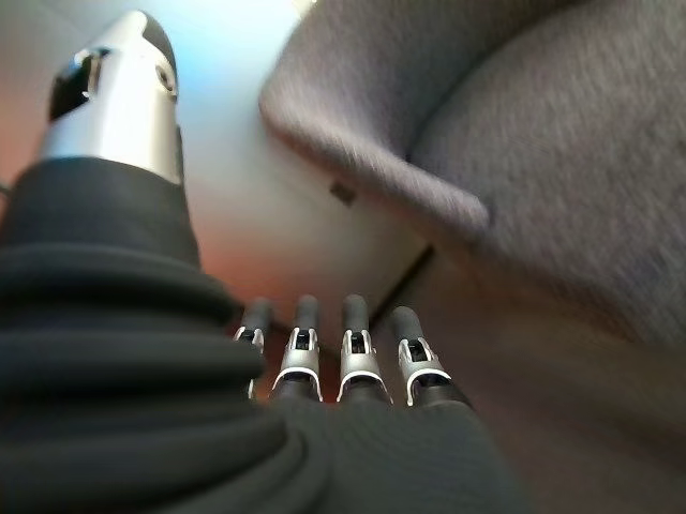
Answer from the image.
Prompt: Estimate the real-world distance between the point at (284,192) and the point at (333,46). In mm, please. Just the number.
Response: 386

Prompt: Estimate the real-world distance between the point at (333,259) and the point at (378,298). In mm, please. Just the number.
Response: 232

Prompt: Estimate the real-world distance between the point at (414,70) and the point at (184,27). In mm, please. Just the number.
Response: 552

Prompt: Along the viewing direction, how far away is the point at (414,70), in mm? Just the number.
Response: 806

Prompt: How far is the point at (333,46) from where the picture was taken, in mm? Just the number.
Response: 787

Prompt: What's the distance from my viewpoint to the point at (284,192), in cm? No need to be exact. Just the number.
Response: 96

